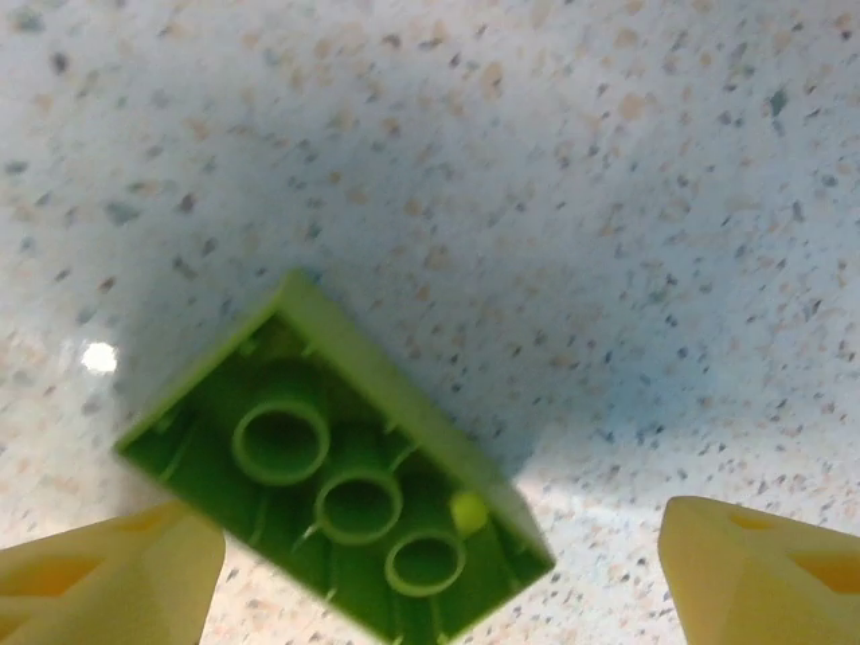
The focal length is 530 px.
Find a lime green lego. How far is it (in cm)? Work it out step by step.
Location: (297, 437)
Edge pixels: (276, 564), (434, 406)
Apparent size = sqrt((434 - 276)^2 + (564 - 406)^2) = 223 px
Real size: about 3.6 cm
Depth = focal length * real size / apparent size = 530 * 3.6 / 223 = 8.6 cm
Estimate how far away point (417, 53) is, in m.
0.079
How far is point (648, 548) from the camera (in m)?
0.121
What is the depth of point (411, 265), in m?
0.090
